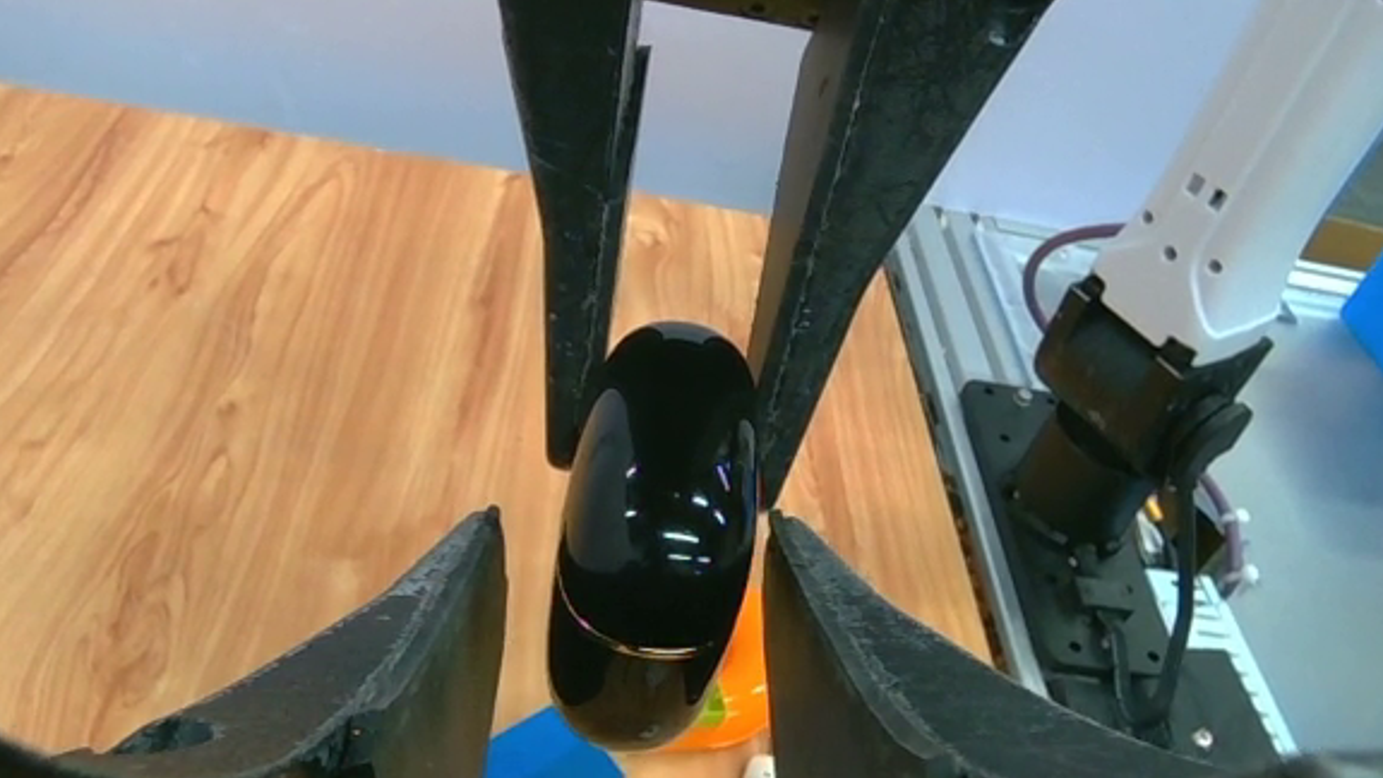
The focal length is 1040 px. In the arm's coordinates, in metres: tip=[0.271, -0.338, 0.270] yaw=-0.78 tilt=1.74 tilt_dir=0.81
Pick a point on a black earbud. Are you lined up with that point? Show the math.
Black earbud: pixel (666, 486)
Where the gripper would land if it went straight down: (635, 531)
Gap right in the picture ~ -0.001 m
Gap up in the picture ~ -0.018 m (as if seen from straight overhead; perspective puts the point's pixel above the landing spot)
Picture right, in the arm's axes = (cos(yaw), sin(yaw)) = (cos(-0.78), sin(-0.78)) = (0.711, -0.703)
Picture up, in the arm's axes = (-sin(yaw), cos(yaw)) = (0.703, 0.711)
Move = gap right * picture right + gap up * picture up = -0.001 * (0.711, -0.703) + (-0.018) * (0.703, 0.711) = (-0.013, -0.012) m
Target = tip + move = (0.271, -0.338) + (-0.013, -0.012) = (0.258, -0.350) m
Distance to move = sqrt((-0.013)**2 + (-0.012)**2) = 0.018 m
Lined up (within 0.02 m)? 0.018 < 0.02, so yes
